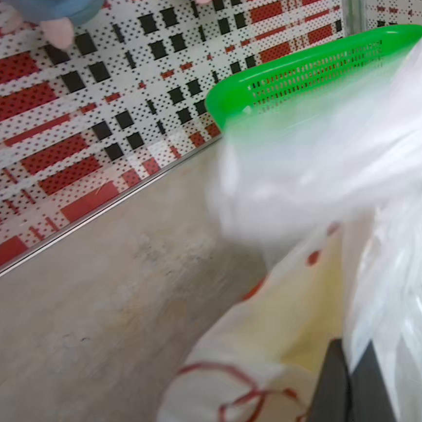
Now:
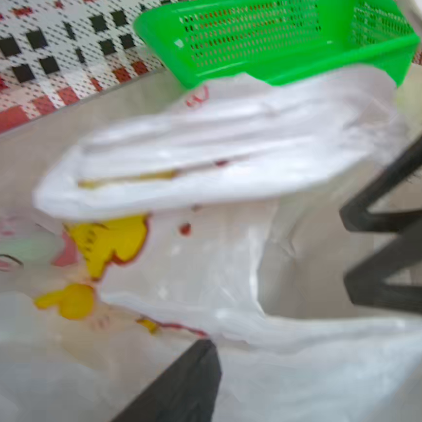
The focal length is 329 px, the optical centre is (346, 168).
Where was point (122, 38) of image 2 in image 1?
[197, 105]
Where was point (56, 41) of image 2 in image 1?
[141, 118]
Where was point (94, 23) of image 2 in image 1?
[172, 95]
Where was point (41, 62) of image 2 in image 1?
[128, 139]
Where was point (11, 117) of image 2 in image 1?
[105, 193]
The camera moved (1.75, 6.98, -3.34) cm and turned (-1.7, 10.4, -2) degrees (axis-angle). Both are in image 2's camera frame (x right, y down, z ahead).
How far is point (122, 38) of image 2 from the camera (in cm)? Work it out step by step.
Same point in image 1: (197, 105)
Lens distortion: small, but non-square pixels can throw off triangulation
Depth by eye ≈ 51.9 cm
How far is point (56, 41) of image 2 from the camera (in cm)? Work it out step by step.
Same point in image 1: (141, 118)
Lens distortion: small, but non-square pixels can throw off triangulation
Depth by eye ≈ 45.0 cm
